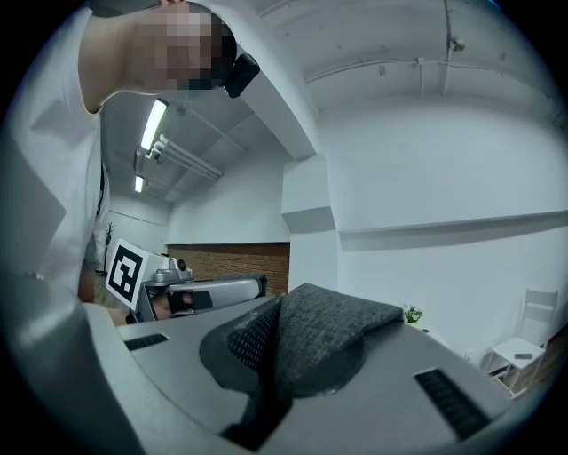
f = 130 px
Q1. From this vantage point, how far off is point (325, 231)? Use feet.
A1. 3.5 ft.

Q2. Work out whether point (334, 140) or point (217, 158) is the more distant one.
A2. Point (217, 158).

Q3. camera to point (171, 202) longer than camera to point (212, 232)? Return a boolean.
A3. True

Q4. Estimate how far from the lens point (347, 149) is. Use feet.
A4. 3.8 ft.

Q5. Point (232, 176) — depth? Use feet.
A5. 7.5 ft.

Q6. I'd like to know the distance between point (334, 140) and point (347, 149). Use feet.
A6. 0.7 ft.

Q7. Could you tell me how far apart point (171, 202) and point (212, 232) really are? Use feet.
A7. 15.0 ft.

